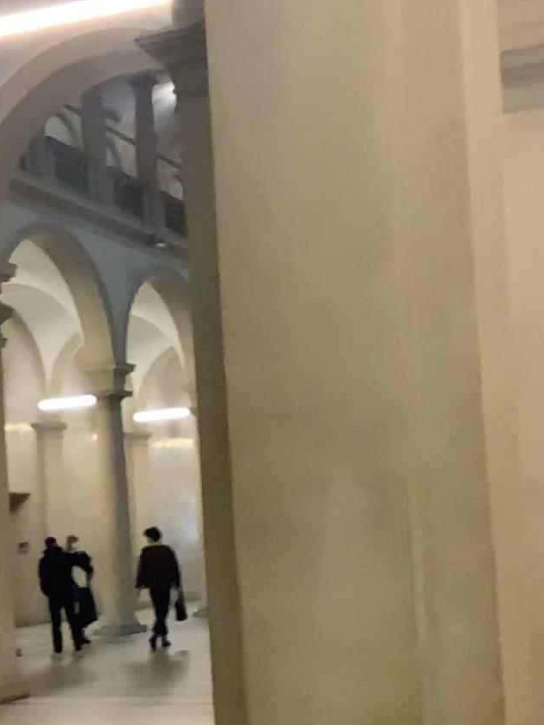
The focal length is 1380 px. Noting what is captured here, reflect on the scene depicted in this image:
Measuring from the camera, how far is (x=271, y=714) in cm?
393

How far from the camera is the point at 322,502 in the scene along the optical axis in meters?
3.95

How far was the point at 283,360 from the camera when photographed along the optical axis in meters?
4.04

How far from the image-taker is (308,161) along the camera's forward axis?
406 cm

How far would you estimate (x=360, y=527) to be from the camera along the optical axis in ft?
12.7

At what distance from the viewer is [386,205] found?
3987mm

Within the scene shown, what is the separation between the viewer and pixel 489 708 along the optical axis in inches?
155

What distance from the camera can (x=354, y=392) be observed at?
155 inches
